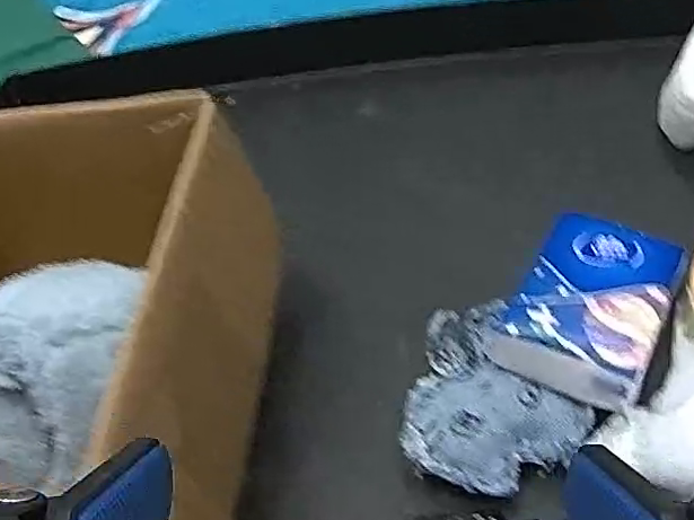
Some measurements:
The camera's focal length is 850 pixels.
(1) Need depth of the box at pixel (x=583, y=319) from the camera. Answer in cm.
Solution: 26.9 cm, roughly.
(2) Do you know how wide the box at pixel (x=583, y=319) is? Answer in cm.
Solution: 5.1 cm
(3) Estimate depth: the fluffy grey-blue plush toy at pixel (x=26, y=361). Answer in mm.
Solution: Depth: 235 mm.
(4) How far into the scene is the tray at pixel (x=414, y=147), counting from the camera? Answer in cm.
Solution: About 38.4 cm.
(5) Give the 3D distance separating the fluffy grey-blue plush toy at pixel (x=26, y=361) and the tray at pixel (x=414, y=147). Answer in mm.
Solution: roughly 209 mm
